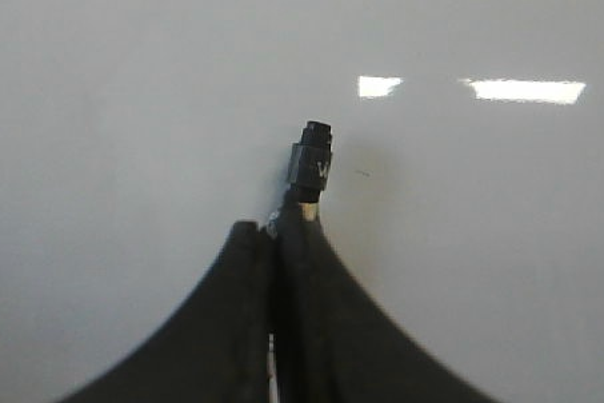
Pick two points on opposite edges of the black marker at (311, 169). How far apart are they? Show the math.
Real size ≈ 2.0 cm
Opposite edges: (290, 165), (328, 173)
Apparent size = √((328 - 290)² + (173 - 165)²) = 39 px
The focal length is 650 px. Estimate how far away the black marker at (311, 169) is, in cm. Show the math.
Depth = focal length · real size / apparent size = 650 · 2.0 / 39 = 33.3 cm
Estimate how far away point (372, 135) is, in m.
0.357
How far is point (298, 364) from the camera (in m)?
0.088
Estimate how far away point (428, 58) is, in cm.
35.8
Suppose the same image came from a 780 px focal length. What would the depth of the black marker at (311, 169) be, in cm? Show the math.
Depth = focal length · real size / apparent size = 780 · 2.0 / 39 = 40.0 cm
